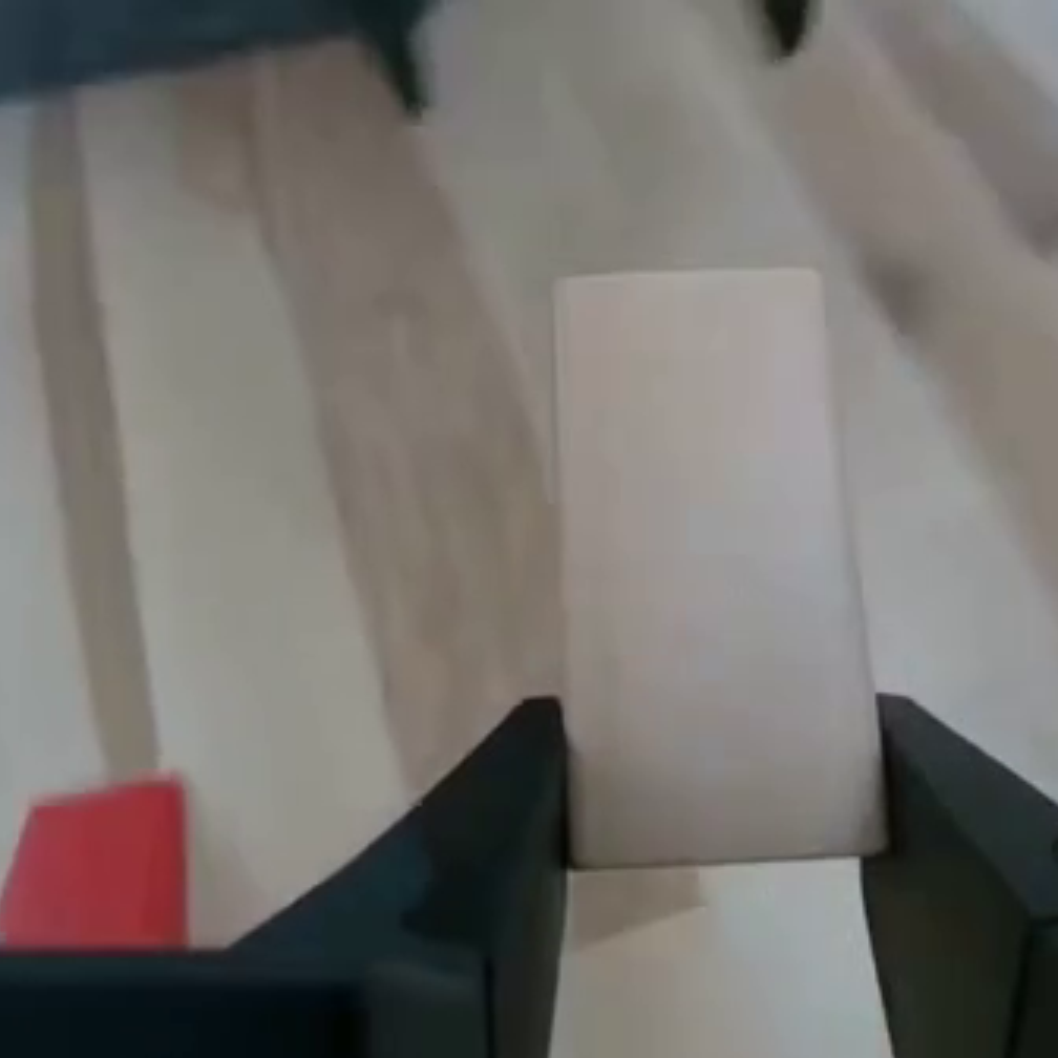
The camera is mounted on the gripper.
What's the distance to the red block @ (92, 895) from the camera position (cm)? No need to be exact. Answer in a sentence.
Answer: From the lens, the red block @ (92, 895) is about 18 centimetres away.
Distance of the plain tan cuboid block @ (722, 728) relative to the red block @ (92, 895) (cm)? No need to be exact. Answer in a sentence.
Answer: The direct distance between the red block @ (92, 895) and the plain tan cuboid block @ (722, 728) works out to 14 centimetres.
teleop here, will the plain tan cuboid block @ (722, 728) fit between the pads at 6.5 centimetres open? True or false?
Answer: True
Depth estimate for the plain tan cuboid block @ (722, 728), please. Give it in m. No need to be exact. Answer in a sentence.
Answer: In camera coordinates, the plain tan cuboid block @ (722, 728) has a depth of 0.09 metres.
